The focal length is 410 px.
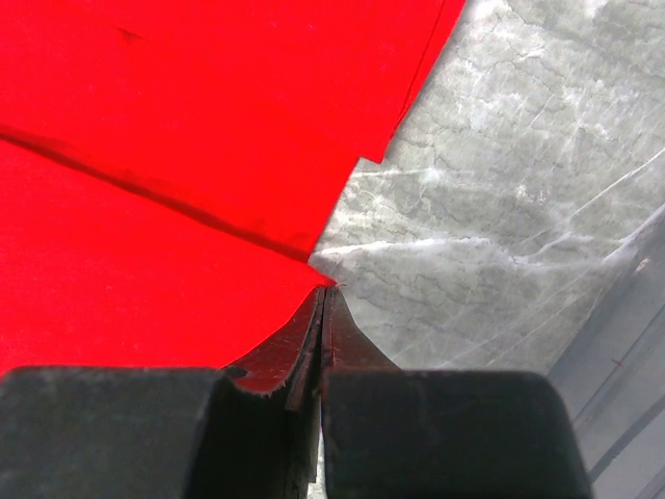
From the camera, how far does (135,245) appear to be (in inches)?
6.41

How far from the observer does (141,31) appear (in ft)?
0.455

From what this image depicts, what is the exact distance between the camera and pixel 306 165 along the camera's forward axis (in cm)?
15.5

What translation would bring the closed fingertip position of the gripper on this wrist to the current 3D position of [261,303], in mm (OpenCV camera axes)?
(-28, 5, 20)

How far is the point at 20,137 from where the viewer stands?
15.2 cm

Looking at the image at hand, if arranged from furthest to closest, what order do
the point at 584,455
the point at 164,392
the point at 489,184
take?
the point at 584,455
the point at 489,184
the point at 164,392

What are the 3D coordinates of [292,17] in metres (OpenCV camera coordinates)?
(-0.016, -0.078, 0.137)

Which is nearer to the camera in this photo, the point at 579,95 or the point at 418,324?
the point at 579,95

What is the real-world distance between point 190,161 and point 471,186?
0.355ft

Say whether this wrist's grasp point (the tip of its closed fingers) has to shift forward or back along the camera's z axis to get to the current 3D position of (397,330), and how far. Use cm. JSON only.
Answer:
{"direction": "forward", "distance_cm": 2.9}

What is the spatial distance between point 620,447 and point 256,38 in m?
0.239

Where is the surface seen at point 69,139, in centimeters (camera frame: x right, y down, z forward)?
(-10.2, -4.0, 15.2)

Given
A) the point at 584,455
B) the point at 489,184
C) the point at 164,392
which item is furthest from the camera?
the point at 584,455

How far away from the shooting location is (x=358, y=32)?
139mm

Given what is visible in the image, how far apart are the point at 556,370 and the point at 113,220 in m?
0.199

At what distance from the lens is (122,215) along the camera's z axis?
0.524 feet

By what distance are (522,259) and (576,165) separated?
0.041 meters

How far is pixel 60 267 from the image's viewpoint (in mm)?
165

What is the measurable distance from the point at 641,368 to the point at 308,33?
7.77 inches

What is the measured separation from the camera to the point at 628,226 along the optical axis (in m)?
0.163

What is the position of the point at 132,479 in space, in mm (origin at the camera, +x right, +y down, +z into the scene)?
(-15, 17, 29)

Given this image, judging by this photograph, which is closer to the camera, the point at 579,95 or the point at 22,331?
the point at 579,95

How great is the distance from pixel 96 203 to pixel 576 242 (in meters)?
0.192

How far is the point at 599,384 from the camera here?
0.601 ft

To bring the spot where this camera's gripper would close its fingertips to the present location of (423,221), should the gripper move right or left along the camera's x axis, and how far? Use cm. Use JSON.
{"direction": "right", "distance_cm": 3.8}

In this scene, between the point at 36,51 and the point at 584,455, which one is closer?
the point at 36,51

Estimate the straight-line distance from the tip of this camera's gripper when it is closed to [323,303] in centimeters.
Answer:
2.3
